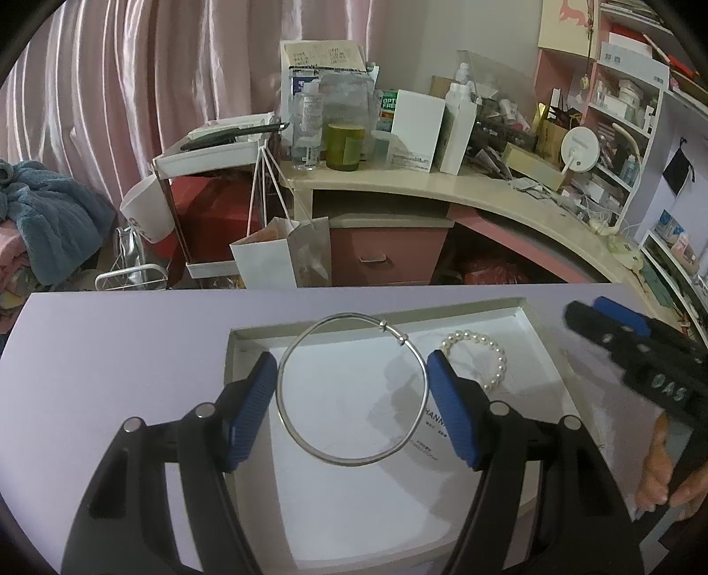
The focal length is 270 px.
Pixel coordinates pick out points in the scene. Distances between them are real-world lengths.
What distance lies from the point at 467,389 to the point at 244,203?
1.826 feet

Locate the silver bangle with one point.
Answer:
(282,398)

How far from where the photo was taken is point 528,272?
78.4 cm

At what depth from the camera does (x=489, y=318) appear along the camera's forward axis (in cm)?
25.8

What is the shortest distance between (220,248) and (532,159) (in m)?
0.898

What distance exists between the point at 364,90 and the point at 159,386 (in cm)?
60.5

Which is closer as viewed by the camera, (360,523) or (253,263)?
(360,523)

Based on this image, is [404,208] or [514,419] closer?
[514,419]

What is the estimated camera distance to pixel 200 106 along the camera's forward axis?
22.82 inches

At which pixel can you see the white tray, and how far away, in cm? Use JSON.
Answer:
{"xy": [538, 349], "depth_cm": 23.4}

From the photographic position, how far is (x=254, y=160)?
40.1cm

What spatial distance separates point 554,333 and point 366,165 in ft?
1.627

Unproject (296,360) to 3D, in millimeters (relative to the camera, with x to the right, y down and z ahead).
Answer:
(-46, 58, 213)

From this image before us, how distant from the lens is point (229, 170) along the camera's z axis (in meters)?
0.586

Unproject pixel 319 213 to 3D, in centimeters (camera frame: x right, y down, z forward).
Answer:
(-7.1, -15.8, 55.0)

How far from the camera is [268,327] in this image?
0.206m

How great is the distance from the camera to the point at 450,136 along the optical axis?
0.542 meters

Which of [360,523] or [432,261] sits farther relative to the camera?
[432,261]

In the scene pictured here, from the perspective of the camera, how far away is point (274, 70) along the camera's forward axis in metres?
0.569
